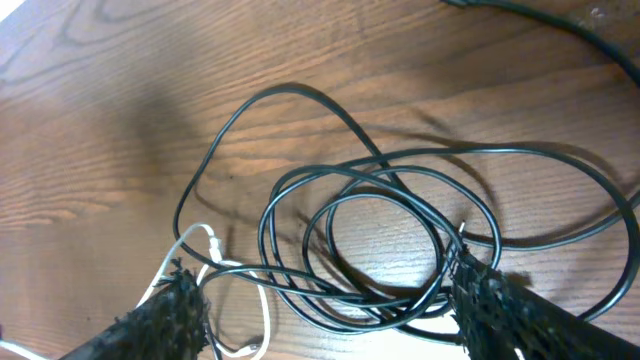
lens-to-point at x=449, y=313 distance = 8.5 centimeters
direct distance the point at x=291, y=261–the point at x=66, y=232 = 35.4 centimeters
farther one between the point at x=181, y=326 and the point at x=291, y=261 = The point at x=291, y=261
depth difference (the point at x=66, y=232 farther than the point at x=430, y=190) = 20.6 centimeters
